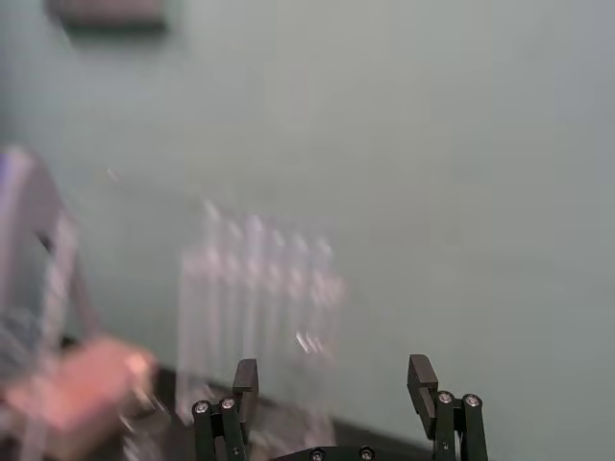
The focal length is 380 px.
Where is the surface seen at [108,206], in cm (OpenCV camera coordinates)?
(-44.0, -6.6, 81.4)

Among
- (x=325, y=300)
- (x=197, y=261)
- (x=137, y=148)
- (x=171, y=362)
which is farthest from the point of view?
(x=171, y=362)

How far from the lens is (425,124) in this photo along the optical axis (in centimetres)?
58.9

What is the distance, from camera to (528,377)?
623 millimetres

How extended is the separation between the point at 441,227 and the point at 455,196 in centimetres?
5.3

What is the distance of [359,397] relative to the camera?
0.728m

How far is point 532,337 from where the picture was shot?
0.608m

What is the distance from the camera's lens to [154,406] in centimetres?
37.3

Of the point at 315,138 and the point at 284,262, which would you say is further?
the point at 315,138

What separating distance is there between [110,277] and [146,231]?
161 millimetres

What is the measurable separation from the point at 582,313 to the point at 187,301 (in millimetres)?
580

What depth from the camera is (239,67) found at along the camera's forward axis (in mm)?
661

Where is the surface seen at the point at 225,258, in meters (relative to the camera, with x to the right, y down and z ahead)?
(-0.090, 0.023, 0.396)

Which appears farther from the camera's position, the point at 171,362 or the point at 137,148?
the point at 171,362

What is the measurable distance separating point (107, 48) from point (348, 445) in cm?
80.8

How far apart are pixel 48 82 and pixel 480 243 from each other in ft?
2.988

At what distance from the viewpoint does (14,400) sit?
1.167 feet

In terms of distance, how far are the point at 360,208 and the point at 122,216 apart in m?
0.515

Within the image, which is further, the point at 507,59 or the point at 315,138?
the point at 315,138

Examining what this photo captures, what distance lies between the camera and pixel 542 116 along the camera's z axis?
53.8 centimetres

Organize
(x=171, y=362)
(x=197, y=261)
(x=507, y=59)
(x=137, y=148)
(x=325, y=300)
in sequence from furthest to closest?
(x=171, y=362) > (x=137, y=148) > (x=507, y=59) > (x=197, y=261) > (x=325, y=300)

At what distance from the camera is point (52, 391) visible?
0.366 metres

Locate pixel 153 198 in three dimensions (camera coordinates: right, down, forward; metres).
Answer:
(-0.324, -0.079, 0.774)
